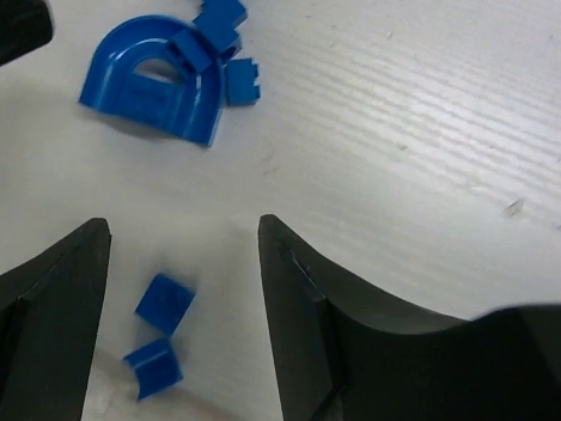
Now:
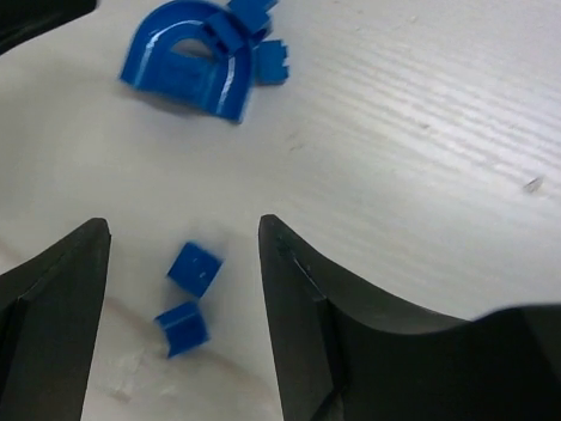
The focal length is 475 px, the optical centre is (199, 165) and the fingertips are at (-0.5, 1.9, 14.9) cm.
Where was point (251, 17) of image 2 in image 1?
[219, 34]
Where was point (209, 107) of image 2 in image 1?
[176, 130]
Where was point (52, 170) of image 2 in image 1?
[9, 200]
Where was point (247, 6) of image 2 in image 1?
[214, 23]
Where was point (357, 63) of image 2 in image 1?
[331, 81]
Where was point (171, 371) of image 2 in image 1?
[142, 414]
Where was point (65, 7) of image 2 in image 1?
[16, 41]
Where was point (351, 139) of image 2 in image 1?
[327, 161]
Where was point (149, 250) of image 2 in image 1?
[117, 284]
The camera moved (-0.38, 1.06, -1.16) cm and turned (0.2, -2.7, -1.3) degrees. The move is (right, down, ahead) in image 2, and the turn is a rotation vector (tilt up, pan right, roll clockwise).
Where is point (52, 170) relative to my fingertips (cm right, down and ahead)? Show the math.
In image 1: (9, 200)
Lens distortion: small
With the camera's turn undone = (9, 200) rotated by (-0.2, 2.7, 1.3) degrees = (34, 197)
Disparity in y = 197 - 170 = 27 px
Pixels from centre = 197 - 165 = 32 px
Depth = (focal length · move down - pixels from centre · move ahead) / disparity = (475 · 1.06 - 32 · (-1.16)) / 27 = (503.5 - (-37.12)) / 27 = 540.62 / 27 = 20.0 cm
Right of the camera = (x - centre x) · depth / focal length = (52 - 199) · 20.0 / 475 = -6.2 cm
Down from the camera = (y - centre y) · depth / focal length = (170 - 165) · 20.0 / 475 = 0.2 cm
From the fingertips = (right, down, depth) - fingertips = (-6.2, 0.2, 20.0) - (-0.5, 1.9, 14.9) = (-5.7, -1.7, 5.1) cm
Would the fingertips close on that exact spot? no
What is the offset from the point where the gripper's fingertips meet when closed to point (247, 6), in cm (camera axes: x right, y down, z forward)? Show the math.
In image 1: (214, 23)
Lens distortion: small
With the camera's turn undone = (214, 23) rotated by (-0.2, 2.7, 1.3) degrees = (240, 25)
Disparity in y = 25 - 6 = 19 px
Pixels from centre = 25 - 165 = -140 px
Depth = (focal length · move down - pixels from centre · move ahead) / disparity = (475 · 1.06 - (-140) · (-1.16)) / 19 = (503.5 - 162.4) / 19 = 341.1 / 19 = 18.0 cm
Right of the camera = (x - centre x) · depth / focal length = (247 - 199) · 18.0 / 475 = 1.8 cm
Down from the camera = (y - centre y) · depth / focal length = (6 - 165) · 18.0 / 475 = -6.0 cm
From the fingertips = (right, down, depth) - fingertips = (1.8, -6.0, 18.0) - (-0.5, 1.9, 14.9) = (2.3, -7.9, 3.1) cm
Would the fingertips close on that exact spot? no
